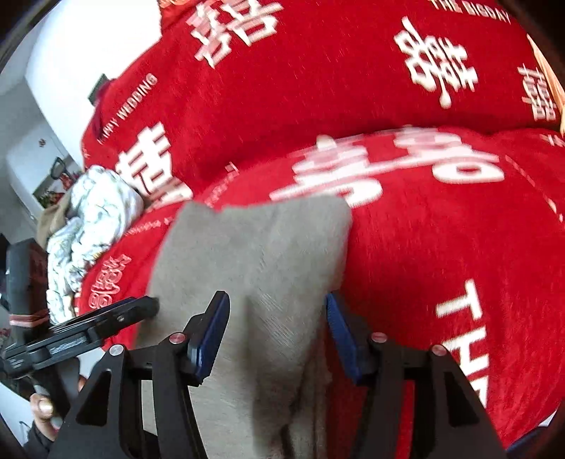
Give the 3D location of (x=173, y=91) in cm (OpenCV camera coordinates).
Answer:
(-29.9, -43.1, 46.6)

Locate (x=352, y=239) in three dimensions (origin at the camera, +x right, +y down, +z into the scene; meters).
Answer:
(0.073, -0.001, 0.203)

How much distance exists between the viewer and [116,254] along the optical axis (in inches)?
20.55

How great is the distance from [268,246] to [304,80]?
1.208 ft

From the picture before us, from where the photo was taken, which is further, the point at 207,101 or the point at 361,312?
the point at 207,101

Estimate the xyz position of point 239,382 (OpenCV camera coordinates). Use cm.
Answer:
(-2.4, 9.1, 11.7)

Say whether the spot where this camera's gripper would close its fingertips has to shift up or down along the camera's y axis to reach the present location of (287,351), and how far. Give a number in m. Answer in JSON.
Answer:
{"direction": "down", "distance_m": 0.029}

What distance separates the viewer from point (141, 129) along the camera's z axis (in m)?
0.562

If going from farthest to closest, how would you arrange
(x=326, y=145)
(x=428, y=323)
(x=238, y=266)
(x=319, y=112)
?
1. (x=326, y=145)
2. (x=319, y=112)
3. (x=238, y=266)
4. (x=428, y=323)

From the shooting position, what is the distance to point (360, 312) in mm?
153

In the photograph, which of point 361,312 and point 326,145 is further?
point 326,145

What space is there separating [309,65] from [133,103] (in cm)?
60.3

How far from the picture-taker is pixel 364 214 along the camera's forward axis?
0.220 m

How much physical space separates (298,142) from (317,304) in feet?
1.354

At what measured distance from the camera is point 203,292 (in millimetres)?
177

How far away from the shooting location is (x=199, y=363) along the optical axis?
0.067 m

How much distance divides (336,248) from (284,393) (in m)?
0.103

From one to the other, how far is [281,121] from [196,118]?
0.237 m

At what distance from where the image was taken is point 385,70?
27.7 centimetres

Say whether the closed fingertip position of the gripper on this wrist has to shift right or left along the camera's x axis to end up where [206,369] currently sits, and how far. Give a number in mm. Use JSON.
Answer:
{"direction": "left", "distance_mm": 28}

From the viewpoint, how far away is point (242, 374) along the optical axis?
0.120 meters

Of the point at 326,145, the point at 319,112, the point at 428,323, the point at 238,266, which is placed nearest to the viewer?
the point at 428,323

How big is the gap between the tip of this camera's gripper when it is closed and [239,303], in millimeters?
38

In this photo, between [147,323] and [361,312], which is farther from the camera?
[147,323]

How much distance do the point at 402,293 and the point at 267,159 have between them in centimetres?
44.1

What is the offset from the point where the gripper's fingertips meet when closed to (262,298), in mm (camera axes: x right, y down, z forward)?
(-11, 3, 16)

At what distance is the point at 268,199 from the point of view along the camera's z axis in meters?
0.338
